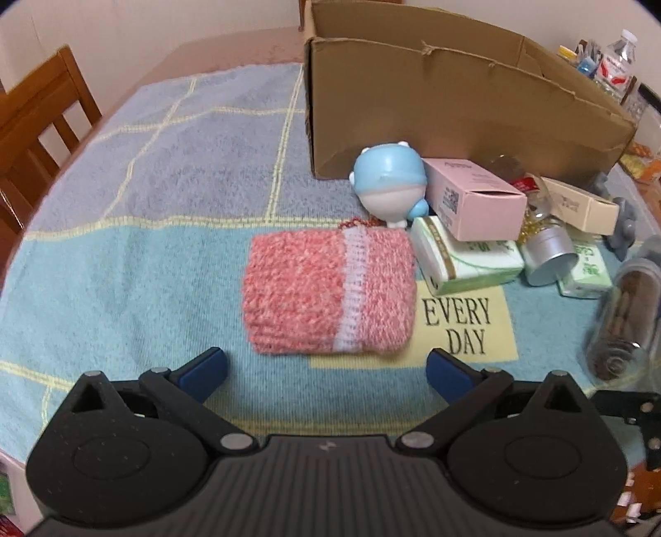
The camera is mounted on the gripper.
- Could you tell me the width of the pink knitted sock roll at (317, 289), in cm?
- 7.6 centimeters
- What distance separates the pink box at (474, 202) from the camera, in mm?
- 134 millimeters
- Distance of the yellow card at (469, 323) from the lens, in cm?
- 16.0 centimeters
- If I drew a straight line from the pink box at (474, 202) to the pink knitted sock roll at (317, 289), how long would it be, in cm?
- 8.5 centimeters
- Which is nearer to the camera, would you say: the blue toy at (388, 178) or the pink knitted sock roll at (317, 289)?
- The pink knitted sock roll
